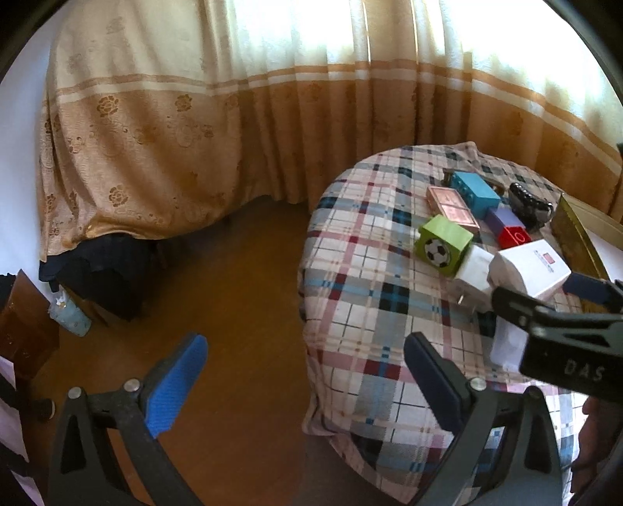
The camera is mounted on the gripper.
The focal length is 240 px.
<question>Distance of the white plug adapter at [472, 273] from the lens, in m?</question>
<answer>Somewhere near 0.148 metres.</answer>
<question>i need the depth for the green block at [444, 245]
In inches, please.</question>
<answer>Somewhere near 6.4 inches.</answer>
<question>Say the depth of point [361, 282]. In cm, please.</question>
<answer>Maybe 16.9 centimetres.</answer>
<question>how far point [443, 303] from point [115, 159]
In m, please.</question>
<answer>About 0.924 metres.</answer>
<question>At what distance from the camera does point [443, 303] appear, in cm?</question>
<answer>15.2 centimetres from the camera.</answer>
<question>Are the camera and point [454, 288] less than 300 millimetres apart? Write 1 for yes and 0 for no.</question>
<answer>1</answer>
